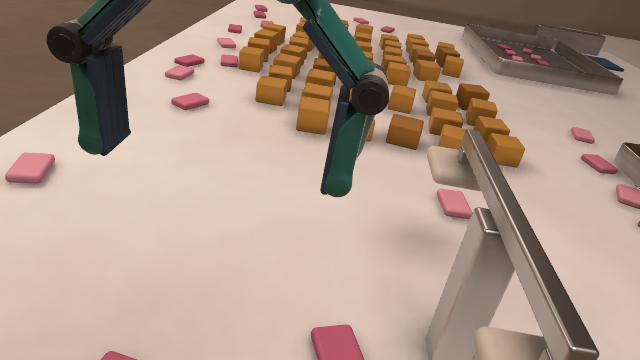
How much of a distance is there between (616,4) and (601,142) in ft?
6.999

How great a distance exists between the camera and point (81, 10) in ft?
5.028

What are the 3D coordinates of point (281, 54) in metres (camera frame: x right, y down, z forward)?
(-0.089, -0.291, 1.073)

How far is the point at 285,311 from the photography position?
1.453 ft

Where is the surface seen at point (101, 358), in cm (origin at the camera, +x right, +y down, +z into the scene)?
(-16.9, 13.8, 35.8)

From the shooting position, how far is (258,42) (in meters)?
1.115

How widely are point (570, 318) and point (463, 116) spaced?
0.819 metres

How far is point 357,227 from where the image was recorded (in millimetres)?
583

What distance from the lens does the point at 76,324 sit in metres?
0.394

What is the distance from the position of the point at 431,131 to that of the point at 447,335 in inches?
21.85

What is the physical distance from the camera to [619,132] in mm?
1086

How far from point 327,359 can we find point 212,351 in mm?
97

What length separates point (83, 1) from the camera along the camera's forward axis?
1.645 metres

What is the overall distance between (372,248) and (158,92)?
54.1 cm

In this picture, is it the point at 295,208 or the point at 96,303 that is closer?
the point at 96,303

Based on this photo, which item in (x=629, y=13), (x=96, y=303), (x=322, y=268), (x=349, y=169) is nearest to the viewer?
(x=349, y=169)

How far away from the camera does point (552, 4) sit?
264.5cm

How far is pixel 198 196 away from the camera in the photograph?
58.9 centimetres

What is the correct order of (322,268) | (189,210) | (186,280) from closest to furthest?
(186,280)
(322,268)
(189,210)

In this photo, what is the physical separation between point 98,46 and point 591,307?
21.62 inches

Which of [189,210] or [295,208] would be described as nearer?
[189,210]

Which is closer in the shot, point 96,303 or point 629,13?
point 96,303

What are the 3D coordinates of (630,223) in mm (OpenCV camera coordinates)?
(472, 66, 704)
